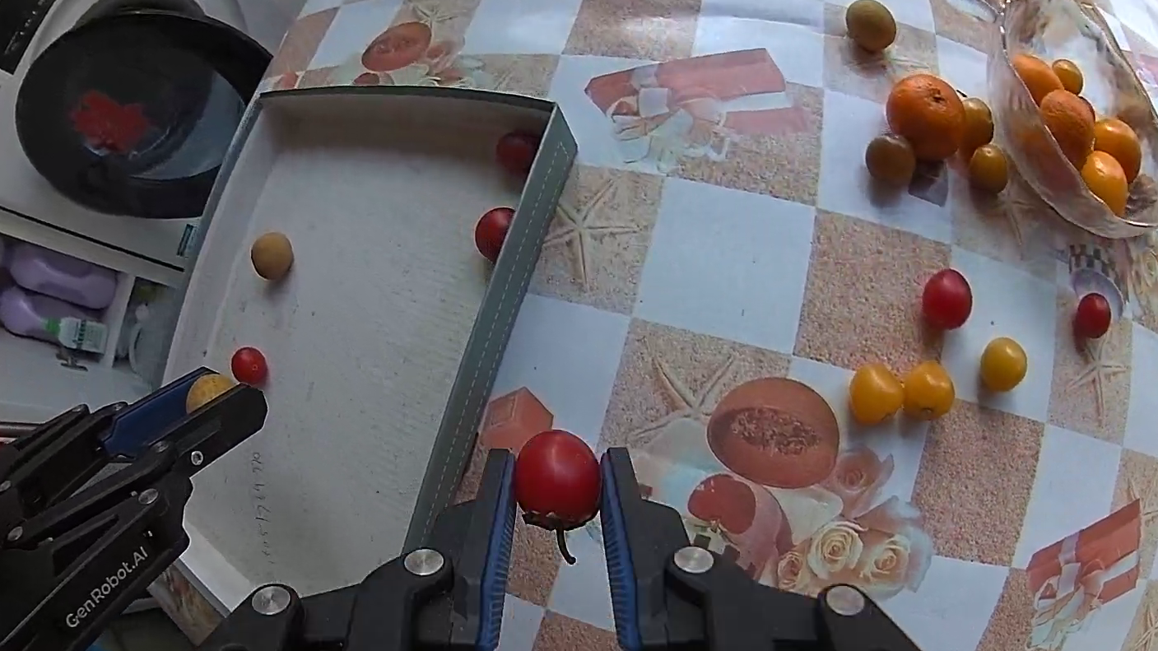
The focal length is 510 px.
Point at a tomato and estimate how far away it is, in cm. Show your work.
Position in the image: (557, 472)
Opposite edges: (537, 526), (579, 438)
Size in the image = √((579 − 537)² + (526 − 438)²) = 98 px
True size ≈ 2.3 cm
Depth = focal length × true size / size in the image = 510 × 2.3 / 98 = 12.0 cm
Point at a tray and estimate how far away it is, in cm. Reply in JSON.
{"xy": [518, 238], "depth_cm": 19.3}
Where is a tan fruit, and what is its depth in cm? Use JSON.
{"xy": [210, 390], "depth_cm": 15.9}
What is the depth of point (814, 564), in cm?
16.4
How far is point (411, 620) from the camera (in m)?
0.066
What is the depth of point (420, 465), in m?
0.216
